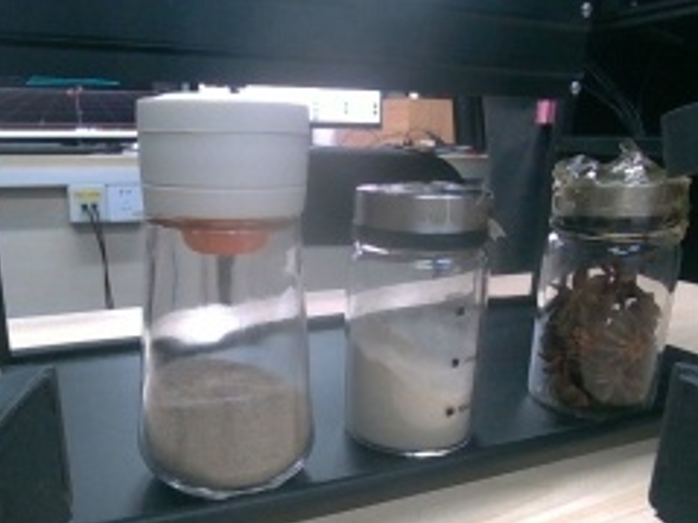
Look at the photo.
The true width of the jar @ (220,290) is 2 inches.
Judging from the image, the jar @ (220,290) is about 6 inches long.
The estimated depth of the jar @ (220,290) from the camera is 9 inches.
